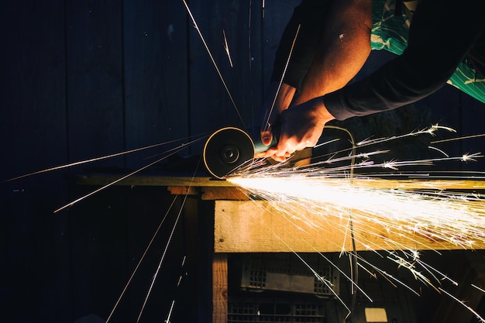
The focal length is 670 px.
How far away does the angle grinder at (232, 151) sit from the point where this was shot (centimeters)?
About 165 centimeters
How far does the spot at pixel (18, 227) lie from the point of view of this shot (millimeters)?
About 2175 millimeters
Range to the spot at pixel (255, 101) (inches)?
About 88 inches
